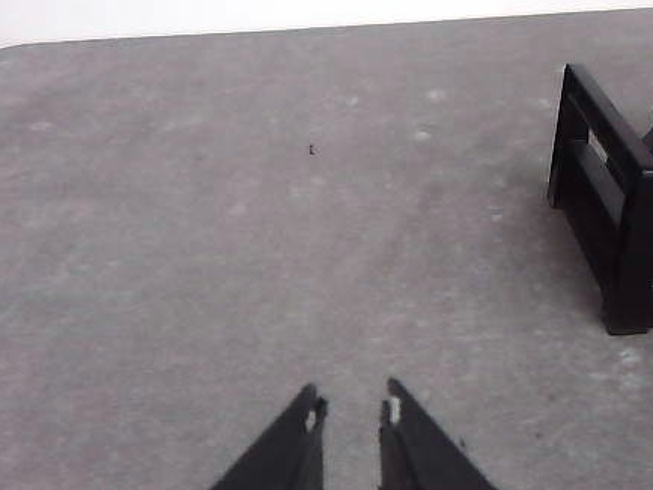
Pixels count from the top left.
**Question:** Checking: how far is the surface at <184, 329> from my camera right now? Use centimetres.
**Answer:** 32.4 centimetres, roughly.

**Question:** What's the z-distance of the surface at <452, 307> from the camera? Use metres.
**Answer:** The surface at <452, 307> sits about 0.321 metres away.

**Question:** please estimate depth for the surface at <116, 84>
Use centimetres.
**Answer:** 61.3 centimetres from the camera.

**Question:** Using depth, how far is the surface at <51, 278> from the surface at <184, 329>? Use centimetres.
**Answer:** It's about 9.3 centimetres.

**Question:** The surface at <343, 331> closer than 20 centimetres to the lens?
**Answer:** No.

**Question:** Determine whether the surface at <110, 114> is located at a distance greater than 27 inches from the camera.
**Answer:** No.

